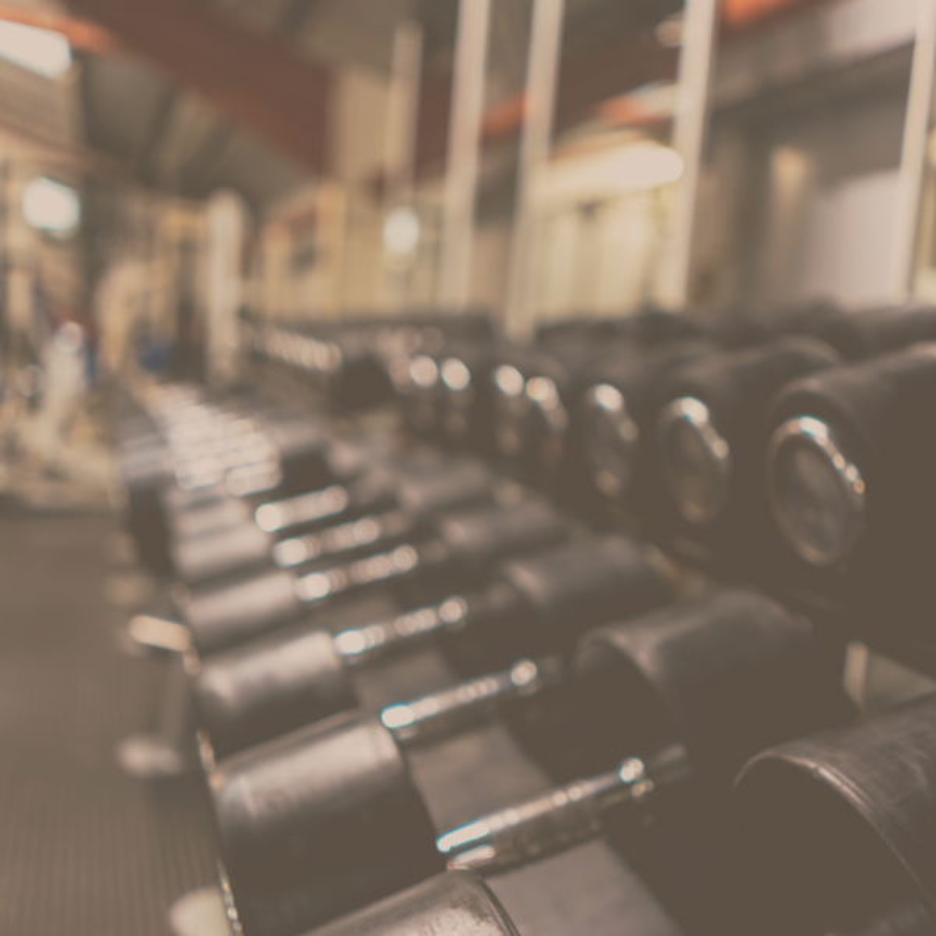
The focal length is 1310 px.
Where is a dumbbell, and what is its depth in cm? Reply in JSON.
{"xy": [631, 713], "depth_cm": 70.4}
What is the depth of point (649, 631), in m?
0.67
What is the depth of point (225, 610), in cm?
89.1
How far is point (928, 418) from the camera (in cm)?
62.6
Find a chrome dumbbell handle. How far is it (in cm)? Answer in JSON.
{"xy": [557, 818], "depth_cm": 68.5}
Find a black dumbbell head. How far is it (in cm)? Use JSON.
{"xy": [716, 677], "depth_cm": 65.1}
